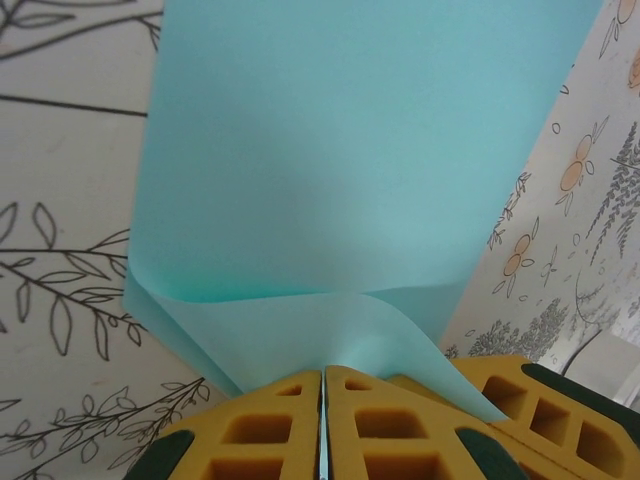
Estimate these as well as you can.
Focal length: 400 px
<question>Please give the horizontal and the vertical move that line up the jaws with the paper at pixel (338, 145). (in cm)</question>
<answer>right: 0.2, then up: 5.6</answer>
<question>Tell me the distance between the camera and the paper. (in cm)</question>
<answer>7.3</answer>
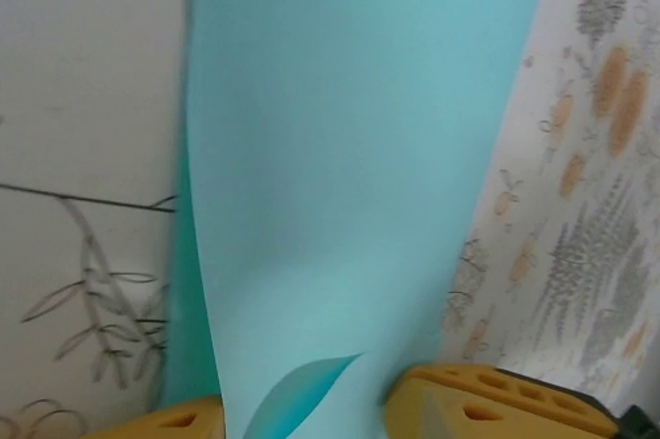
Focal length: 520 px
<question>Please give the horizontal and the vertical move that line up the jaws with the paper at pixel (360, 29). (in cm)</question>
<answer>right: 0.6, then up: 6.2</answer>
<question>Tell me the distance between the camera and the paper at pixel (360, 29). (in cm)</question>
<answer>9.9</answer>
